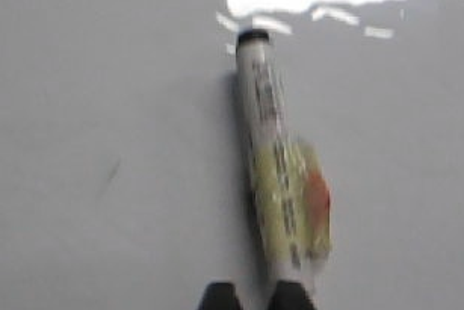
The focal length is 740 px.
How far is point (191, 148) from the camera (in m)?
0.300
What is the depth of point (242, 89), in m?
0.301
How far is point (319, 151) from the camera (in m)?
0.301
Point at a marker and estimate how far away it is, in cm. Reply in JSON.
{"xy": [290, 191], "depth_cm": 27.5}
